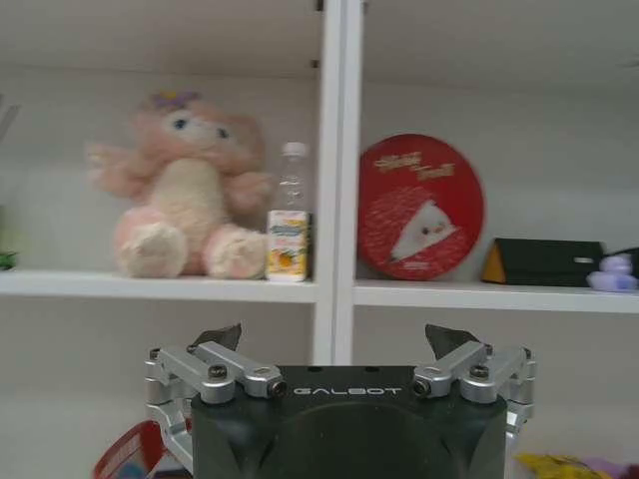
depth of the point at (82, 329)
The estimated depth of the point at (82, 329) from the camera is 59.6 cm.
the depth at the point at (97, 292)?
Along the camera's viewing axis, the point at (97, 292) is 37.5 cm out.
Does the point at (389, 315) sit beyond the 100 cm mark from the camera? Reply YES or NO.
NO
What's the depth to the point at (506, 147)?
From the viewpoint of this photo, the point at (506, 147) is 63.5 cm away.
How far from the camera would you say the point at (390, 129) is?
The point at (390, 129) sits 62.7 cm from the camera.
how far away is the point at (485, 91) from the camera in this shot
From where the picture was taken, the point at (485, 91) is about 63.5 cm away.
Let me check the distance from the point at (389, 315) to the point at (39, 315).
distance from the point at (389, 315) to the point at (39, 315) is roughly 54.3 cm
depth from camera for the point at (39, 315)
From the viewpoint of this photo, the point at (39, 315) is 59.4 cm away.
